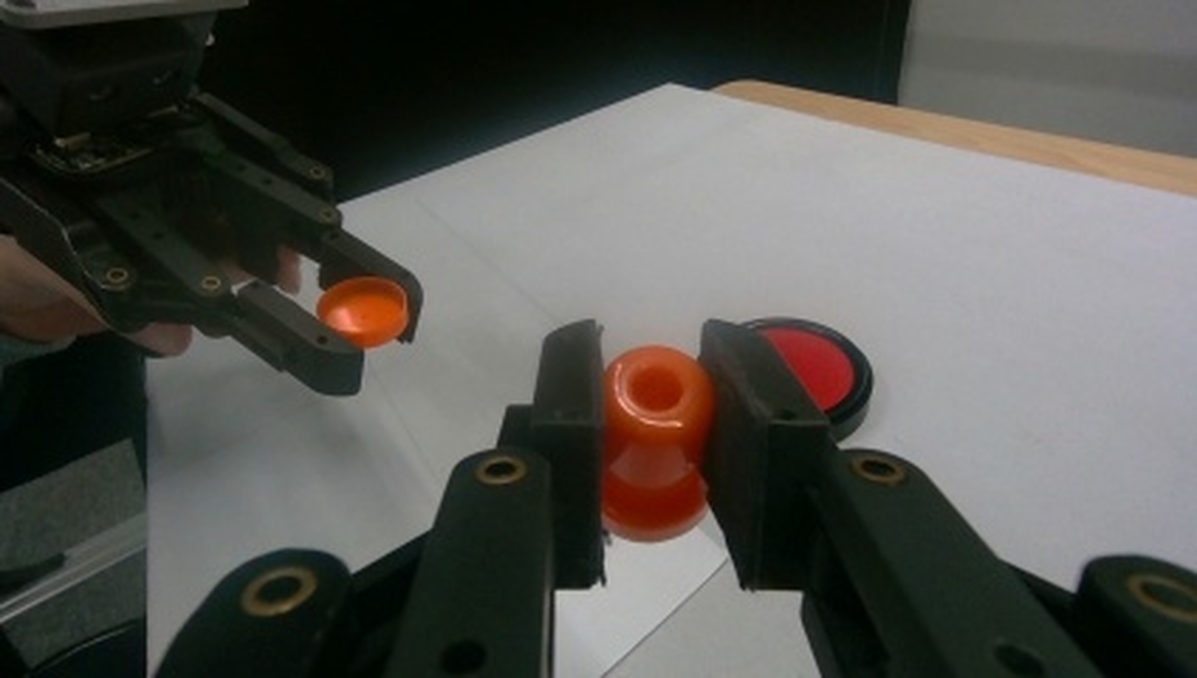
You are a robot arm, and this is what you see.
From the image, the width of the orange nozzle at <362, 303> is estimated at 2.6 cm.
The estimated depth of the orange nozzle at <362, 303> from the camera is 19.2 cm.
